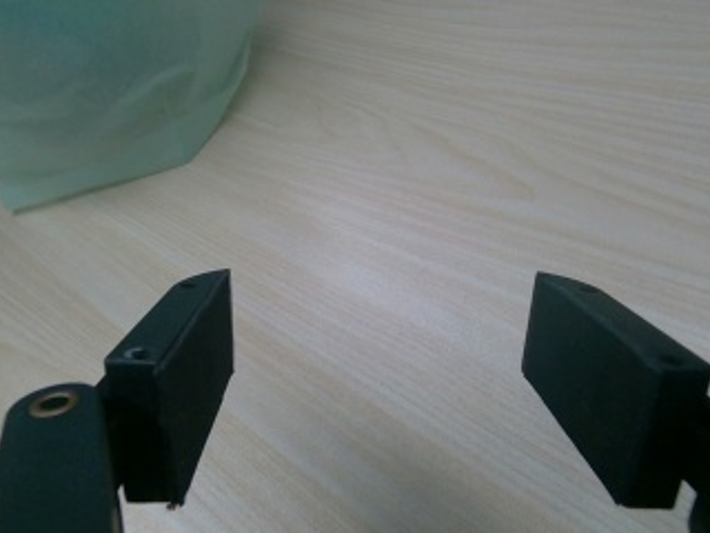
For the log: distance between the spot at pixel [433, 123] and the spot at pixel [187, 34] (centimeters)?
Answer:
About 12.0 centimeters.
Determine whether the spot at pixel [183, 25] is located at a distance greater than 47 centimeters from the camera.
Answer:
No.
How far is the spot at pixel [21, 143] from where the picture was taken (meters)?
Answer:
About 0.211 meters.
